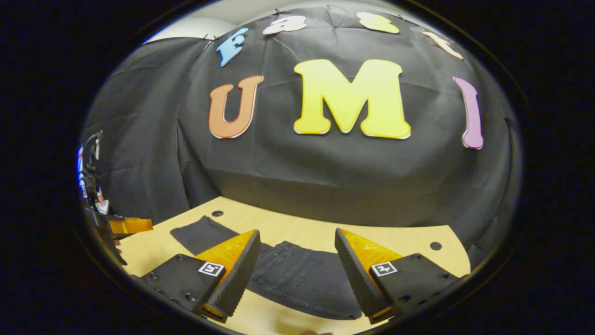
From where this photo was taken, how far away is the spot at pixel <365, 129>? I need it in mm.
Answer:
Estimated at 472 mm.
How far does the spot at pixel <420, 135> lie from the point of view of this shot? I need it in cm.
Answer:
About 40.4 cm.
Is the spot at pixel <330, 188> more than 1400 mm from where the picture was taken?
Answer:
no
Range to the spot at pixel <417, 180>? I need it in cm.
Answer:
45.1 cm.
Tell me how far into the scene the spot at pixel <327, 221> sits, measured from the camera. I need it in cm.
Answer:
Approximately 59.1 cm.
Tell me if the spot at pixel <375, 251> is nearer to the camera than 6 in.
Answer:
yes
